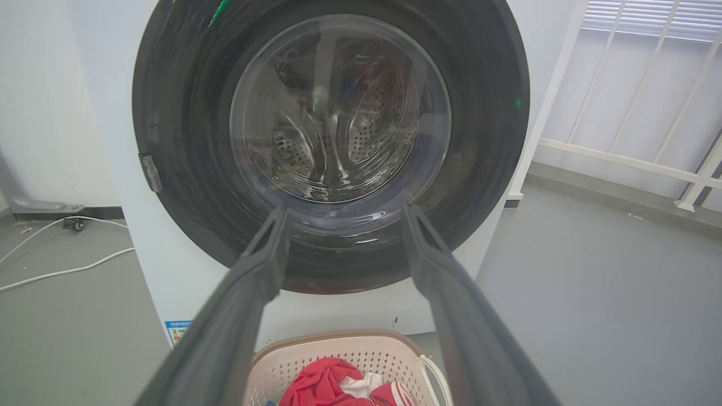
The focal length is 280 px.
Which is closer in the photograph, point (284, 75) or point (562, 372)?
point (284, 75)

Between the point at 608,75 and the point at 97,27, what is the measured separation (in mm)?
2016

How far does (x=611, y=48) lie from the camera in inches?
53.38

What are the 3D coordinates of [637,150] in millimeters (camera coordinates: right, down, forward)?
(1529, -246, 1449)

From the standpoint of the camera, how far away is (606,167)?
157.1 centimetres

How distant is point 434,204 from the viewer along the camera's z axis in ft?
1.429

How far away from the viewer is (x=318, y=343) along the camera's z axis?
0.484 metres

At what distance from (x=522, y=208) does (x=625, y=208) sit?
642 mm

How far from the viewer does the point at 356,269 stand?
0.446 metres

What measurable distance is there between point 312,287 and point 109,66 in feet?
1.270

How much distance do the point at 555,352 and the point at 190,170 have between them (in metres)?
0.866

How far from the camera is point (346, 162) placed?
1.478 feet

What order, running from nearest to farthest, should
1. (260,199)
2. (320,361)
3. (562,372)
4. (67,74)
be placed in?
(260,199) → (320,361) → (562,372) → (67,74)

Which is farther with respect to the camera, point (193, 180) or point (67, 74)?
point (67, 74)

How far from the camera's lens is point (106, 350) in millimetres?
563

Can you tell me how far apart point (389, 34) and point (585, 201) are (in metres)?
1.625

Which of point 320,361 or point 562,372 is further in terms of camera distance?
point 562,372

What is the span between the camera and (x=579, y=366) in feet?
2.052

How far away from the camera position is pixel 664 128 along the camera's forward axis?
4.406 feet

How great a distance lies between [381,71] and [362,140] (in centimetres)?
10.7

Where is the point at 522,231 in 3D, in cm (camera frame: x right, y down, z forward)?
(68.0, 15.0, 114.0)

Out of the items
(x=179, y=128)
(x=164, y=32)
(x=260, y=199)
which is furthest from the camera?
(x=260, y=199)

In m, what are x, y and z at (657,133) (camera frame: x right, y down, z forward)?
(1.565, -0.327, 1.365)
